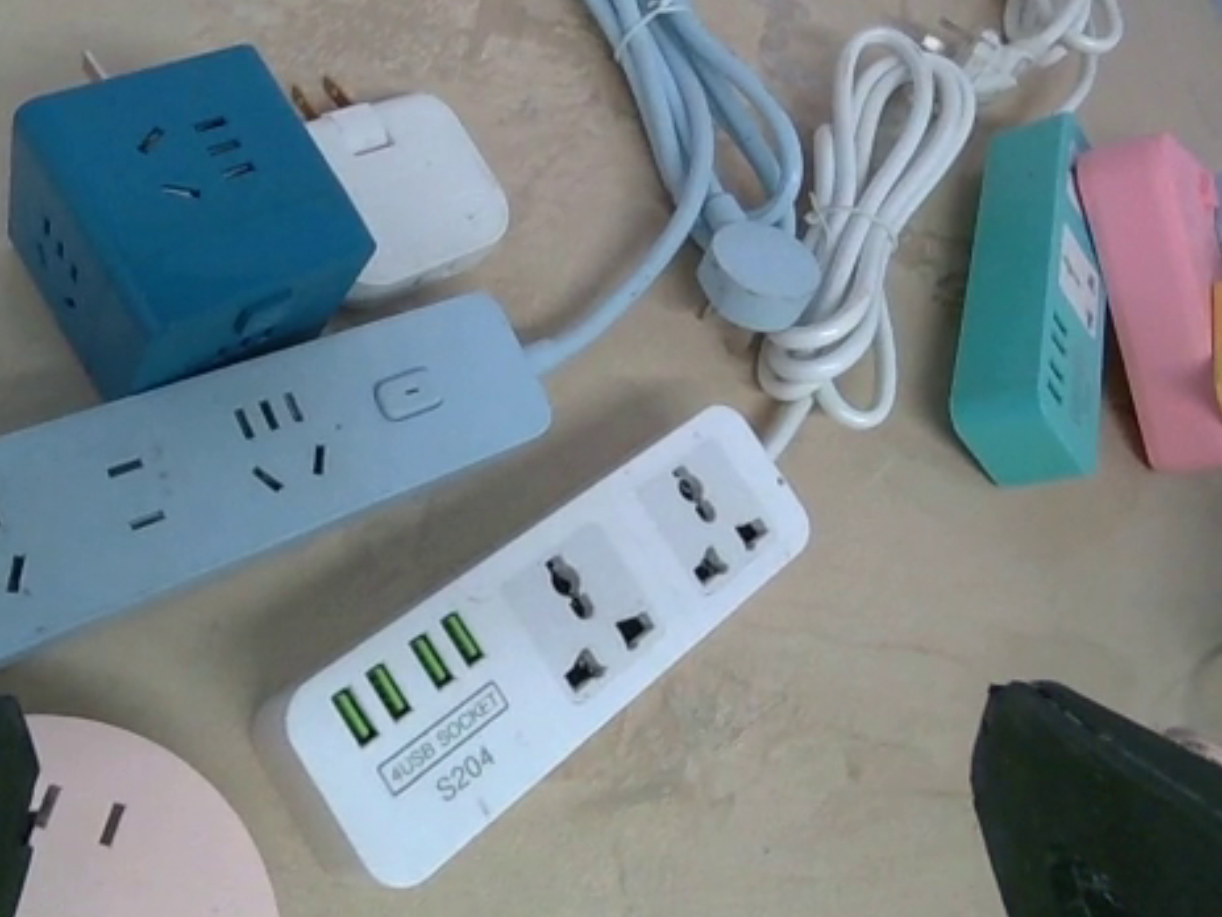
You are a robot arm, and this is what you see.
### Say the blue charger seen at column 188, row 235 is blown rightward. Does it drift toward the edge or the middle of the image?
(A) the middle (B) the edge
(A) the middle

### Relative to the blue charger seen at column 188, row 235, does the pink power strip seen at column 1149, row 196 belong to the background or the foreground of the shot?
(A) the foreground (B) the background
(B) the background

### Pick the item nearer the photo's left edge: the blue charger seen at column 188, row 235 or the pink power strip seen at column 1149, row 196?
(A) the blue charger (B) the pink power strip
(A) the blue charger

